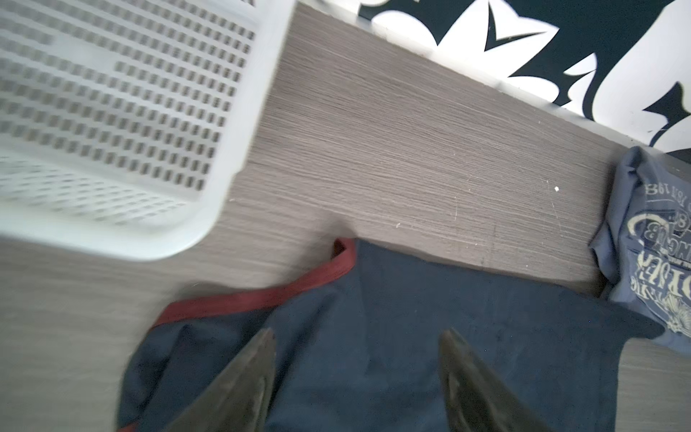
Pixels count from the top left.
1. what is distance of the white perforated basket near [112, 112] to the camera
0.224 meters.
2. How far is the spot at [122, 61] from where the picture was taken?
0.229 meters.
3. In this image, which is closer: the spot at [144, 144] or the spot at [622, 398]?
The spot at [144, 144].
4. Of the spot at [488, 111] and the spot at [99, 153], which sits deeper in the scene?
The spot at [488, 111].
